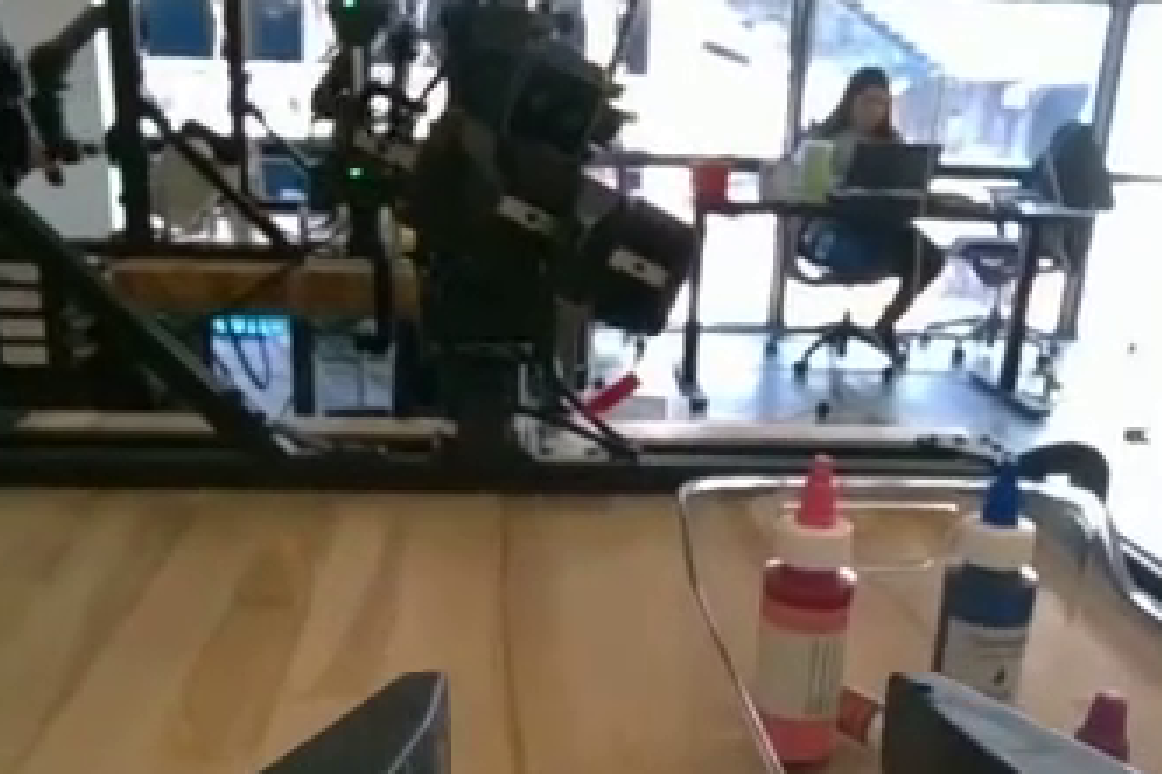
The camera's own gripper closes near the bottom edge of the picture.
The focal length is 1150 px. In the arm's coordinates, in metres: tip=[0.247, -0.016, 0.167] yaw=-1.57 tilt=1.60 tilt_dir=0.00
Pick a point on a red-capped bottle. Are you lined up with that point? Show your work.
Red-capped bottle: at (803, 632)
Going straight down, the gripper lands: below the image
Offset right in the image ≈ 0.070 m
Offset up in the image ≈ 0.295 m
Image right, in the arm's axes = (cos(yaw), sin(yaw)) = (cos(-1.57), sin(-1.57)) = (0.001, -1.000)
Image up, in the arm's axes = (-sin(yaw), cos(yaw)) = (1.000, 0.001)
Move = offset right · image right + offset up · image up = 0.070 · (0.001, -1.000) + 0.295 · (1.000, 0.001) = (0.295, -0.070) m
Target = tip + move = (0.247, -0.016) + (0.295, -0.070) = (0.542, -0.086) m
Length of the move = √(0.295² + (-0.070)²) = 0.303 m
Lined up (within 0.02 m)? 0.303 ≥ 0.02, so no
